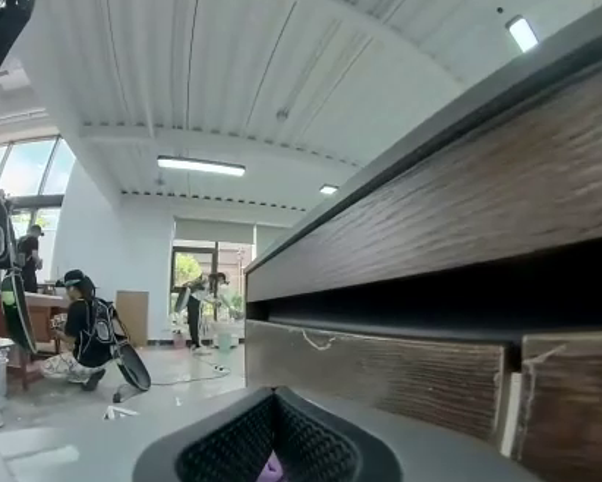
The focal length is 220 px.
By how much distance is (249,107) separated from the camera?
2.412 meters

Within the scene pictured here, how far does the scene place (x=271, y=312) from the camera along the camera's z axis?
1.132 feet

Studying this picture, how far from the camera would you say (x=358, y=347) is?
12.6 centimetres

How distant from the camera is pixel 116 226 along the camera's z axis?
3.478 m

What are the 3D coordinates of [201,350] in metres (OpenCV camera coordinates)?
(-1.537, 1.689, 2.953)

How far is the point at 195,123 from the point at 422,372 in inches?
124.51

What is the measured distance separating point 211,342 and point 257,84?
3.973m

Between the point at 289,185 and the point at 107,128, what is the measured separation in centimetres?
301.0

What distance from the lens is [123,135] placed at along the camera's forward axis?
2.175 metres

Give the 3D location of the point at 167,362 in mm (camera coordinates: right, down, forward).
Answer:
(-1594, 1437, 2121)

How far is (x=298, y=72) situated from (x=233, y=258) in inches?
139.54

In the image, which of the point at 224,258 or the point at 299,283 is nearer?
the point at 299,283

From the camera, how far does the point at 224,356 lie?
267.9cm

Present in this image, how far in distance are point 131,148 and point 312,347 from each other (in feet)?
12.291

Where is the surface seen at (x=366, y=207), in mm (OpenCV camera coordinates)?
(39, -20, 132)

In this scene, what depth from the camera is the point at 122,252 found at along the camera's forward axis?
3425 millimetres

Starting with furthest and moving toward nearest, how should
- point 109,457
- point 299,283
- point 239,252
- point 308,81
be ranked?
point 239,252, point 308,81, point 299,283, point 109,457

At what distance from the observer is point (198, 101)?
220.1cm

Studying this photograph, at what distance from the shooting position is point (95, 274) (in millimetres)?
3068

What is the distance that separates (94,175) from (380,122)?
4.115m

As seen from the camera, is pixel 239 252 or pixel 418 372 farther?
pixel 239 252

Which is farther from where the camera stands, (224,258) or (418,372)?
(224,258)

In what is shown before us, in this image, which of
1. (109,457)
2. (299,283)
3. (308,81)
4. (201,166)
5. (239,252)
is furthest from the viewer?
(239,252)
